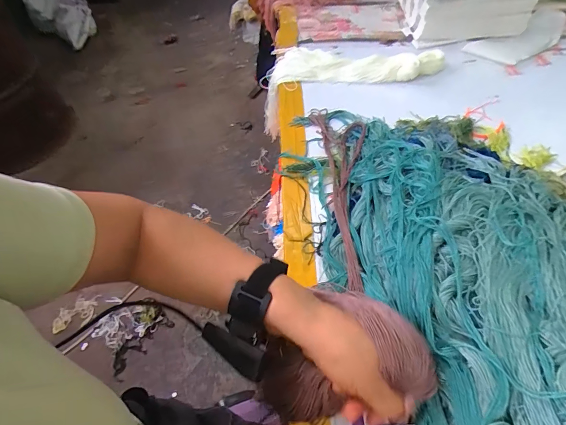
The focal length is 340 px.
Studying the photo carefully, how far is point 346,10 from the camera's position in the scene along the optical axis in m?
0.85

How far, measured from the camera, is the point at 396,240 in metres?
0.38

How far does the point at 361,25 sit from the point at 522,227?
685 mm

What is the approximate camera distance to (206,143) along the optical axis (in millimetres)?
1507

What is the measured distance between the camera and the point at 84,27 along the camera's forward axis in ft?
7.03

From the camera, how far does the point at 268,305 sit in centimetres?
29.7

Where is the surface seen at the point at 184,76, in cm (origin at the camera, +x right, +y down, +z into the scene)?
(-52.6, -72.1, 178.3)

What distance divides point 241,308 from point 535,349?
256 millimetres

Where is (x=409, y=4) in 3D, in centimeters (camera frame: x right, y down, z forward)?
(29.8, -48.8, 78.8)

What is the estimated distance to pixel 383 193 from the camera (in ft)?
1.42

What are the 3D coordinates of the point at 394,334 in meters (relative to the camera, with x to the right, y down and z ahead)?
(0.097, 0.106, 0.292)

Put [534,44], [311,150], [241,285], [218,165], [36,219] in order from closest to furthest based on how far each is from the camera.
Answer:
[36,219] < [241,285] < [311,150] < [534,44] < [218,165]

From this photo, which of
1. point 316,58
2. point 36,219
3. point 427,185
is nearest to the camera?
point 36,219

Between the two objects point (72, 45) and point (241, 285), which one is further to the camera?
point (72, 45)

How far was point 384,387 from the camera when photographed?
27.9cm

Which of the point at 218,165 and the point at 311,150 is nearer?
the point at 311,150

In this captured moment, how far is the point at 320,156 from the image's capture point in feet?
1.80

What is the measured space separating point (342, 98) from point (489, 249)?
42.9 cm

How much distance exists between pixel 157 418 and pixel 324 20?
865mm

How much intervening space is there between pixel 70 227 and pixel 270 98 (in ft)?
1.79

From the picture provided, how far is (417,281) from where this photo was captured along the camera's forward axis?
1.150ft

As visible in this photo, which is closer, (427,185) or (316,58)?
(427,185)

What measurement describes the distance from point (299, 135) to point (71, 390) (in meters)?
0.46
